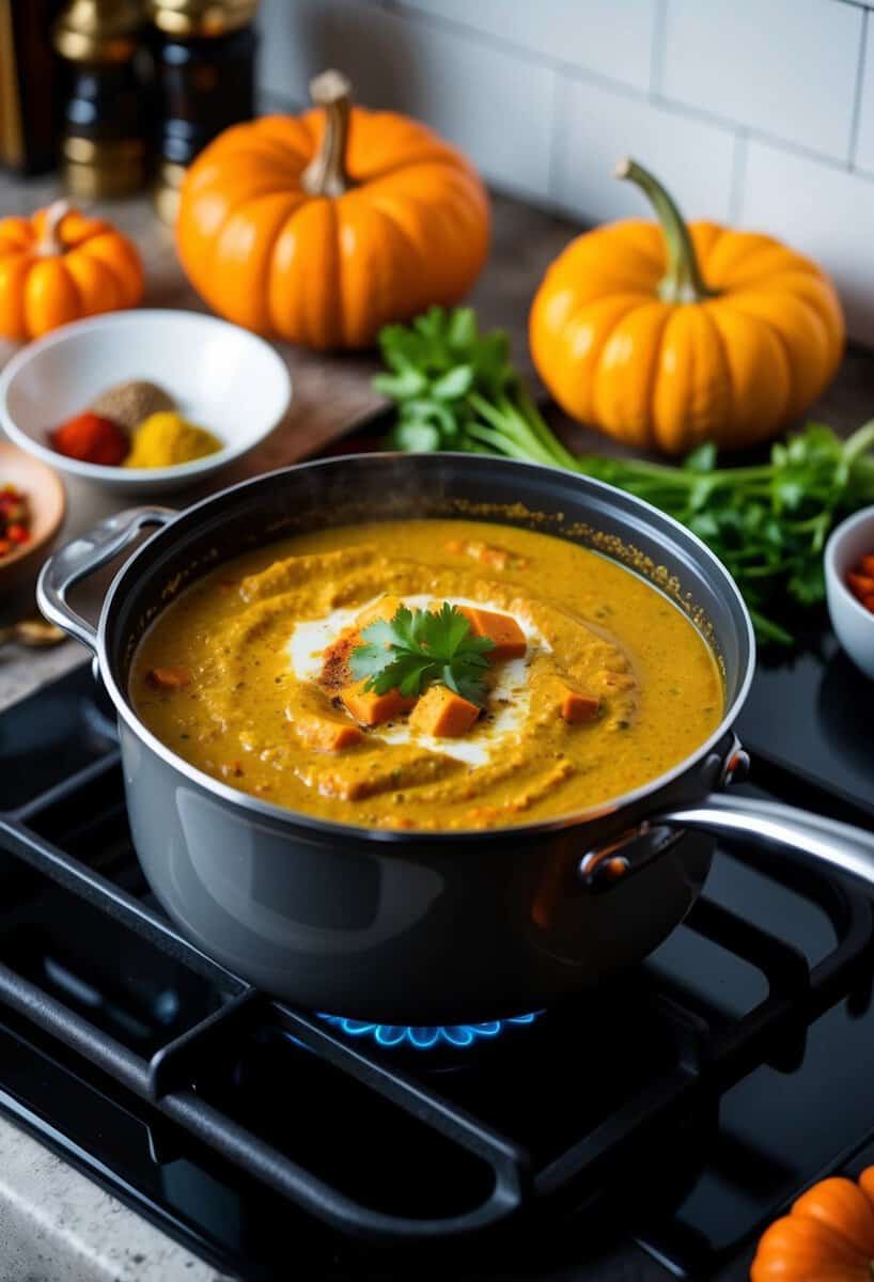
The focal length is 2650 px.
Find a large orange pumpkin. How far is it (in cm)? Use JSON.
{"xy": [329, 220], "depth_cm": 119.5}
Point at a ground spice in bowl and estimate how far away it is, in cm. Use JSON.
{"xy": [169, 442], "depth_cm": 113.2}
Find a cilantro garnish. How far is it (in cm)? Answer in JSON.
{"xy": [422, 654], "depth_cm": 89.9}
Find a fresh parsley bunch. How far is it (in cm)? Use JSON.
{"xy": [461, 391], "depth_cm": 113.3}
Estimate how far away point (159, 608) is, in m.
0.96
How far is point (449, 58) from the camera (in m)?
1.33
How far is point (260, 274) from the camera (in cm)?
120.4
